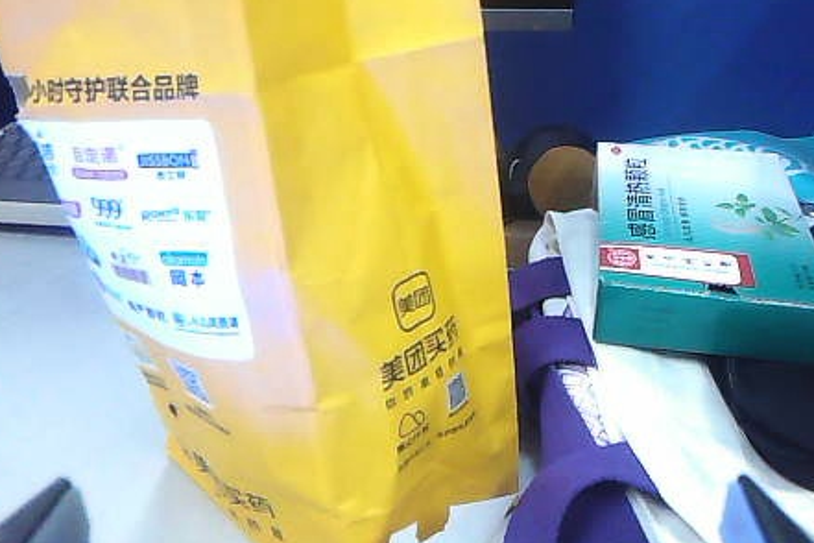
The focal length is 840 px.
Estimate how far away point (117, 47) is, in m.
0.27
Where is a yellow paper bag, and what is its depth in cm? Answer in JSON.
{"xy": [239, 28], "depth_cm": 25.1}
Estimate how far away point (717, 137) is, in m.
0.66
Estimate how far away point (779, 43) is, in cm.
68.9
